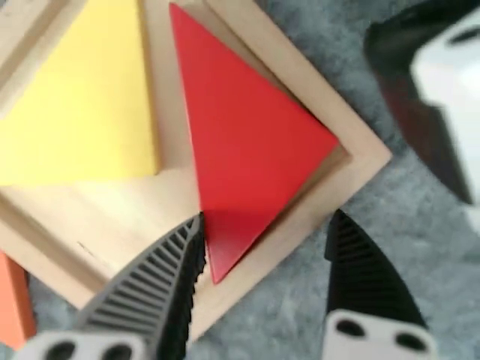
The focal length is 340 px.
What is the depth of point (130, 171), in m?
0.12
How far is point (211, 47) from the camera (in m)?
0.10
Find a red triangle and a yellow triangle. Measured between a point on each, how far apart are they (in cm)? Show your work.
Red triangle: at (247, 166), depth: about 11.5 cm
Yellow triangle: at (83, 112), depth: about 11.2 cm
Gap in the image plane: about 5.7 cm
Depth gap = 11.5 - 11.2 = 0.3 cm
Distance = sqrt(gap in the image plane^2 + depth gap^2) = sqrt(5.7^2 + 0.3^2) = 5.7 cm
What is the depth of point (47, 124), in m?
0.11
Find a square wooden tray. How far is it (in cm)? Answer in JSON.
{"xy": [352, 160], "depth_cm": 11.7}
